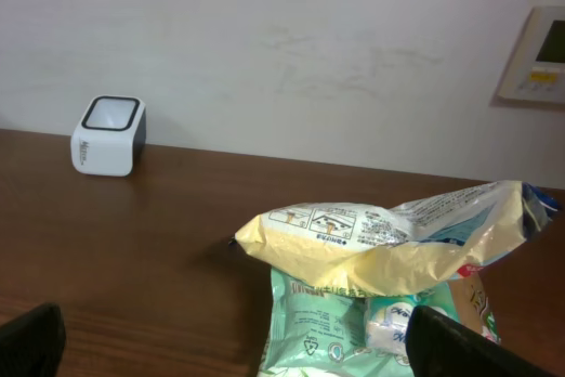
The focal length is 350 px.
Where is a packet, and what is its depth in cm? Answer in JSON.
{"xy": [363, 249], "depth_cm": 24.9}
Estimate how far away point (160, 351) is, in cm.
27.5
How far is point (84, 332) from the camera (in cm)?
28.7
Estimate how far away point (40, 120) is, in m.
0.651
